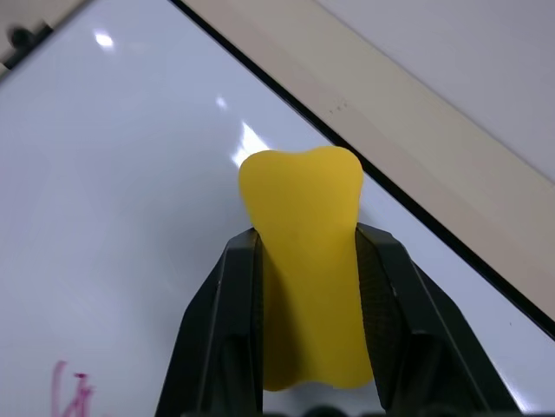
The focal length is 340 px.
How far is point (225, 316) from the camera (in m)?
0.064
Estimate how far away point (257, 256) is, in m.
0.083
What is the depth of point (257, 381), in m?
0.069
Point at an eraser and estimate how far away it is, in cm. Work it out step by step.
Position in the image: (303, 208)
Endpoints: (299, 152), (311, 381)
Apparent span = sqrt((311 - 299)^2 + (381 - 152)^2) = 229 px
Actual span ≈ 6.3 cm
Distance from the camera = focal length * actual span / apparent span = 340 * 6.3 / 229 = 9.4 cm
